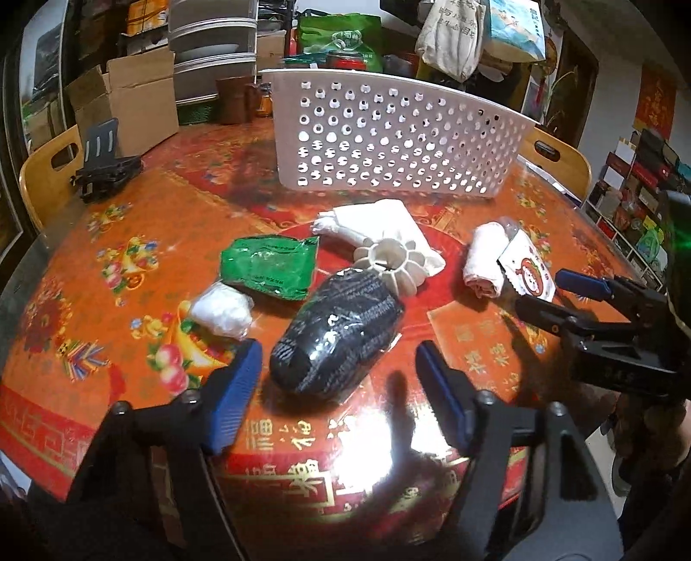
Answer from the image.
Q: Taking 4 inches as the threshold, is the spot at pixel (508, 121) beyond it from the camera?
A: Yes.
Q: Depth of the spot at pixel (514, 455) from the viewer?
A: 3.7 inches.
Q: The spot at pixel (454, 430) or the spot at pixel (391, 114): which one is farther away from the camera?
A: The spot at pixel (391, 114).
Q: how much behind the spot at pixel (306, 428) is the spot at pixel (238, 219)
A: 4.4 inches.
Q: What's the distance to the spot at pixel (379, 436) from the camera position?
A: 4.3 inches.
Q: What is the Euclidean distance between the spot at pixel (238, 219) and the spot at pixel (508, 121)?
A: 11.3 inches.
